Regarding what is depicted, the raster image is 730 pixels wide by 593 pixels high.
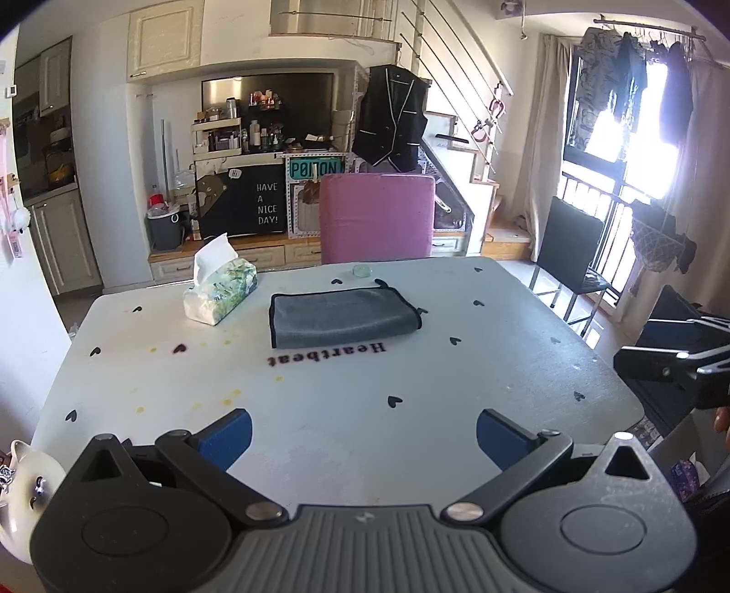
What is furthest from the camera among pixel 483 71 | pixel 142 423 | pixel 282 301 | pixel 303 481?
pixel 483 71

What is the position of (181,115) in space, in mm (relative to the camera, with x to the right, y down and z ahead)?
(-1321, -1568, 1839)

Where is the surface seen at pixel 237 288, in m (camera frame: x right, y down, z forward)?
(-0.275, -0.093, 0.704)

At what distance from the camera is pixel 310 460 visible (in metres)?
0.451

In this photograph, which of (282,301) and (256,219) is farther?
(256,219)

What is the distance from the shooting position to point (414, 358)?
635 millimetres

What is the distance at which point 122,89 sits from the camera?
4.089 feet

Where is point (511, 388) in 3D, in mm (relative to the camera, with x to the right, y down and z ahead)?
(274, 106, 583)

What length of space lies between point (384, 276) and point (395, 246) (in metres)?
1.412

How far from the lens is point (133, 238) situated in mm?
1870

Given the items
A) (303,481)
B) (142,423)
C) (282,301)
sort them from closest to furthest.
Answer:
(303,481) → (142,423) → (282,301)

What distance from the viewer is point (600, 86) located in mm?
1269

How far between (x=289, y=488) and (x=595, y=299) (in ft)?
9.088

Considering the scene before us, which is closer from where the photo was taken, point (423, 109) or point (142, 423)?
point (142, 423)

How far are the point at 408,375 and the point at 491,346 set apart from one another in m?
0.207

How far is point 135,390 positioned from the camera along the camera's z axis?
50.9cm

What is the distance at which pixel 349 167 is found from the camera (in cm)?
203.0

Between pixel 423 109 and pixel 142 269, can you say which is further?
pixel 142 269

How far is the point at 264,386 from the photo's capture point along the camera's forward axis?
21.85 inches

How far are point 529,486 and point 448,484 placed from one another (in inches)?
16.07

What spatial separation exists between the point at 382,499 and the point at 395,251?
1.982m

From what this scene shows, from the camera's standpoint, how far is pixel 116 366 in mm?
546

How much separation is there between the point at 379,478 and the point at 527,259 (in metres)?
3.041
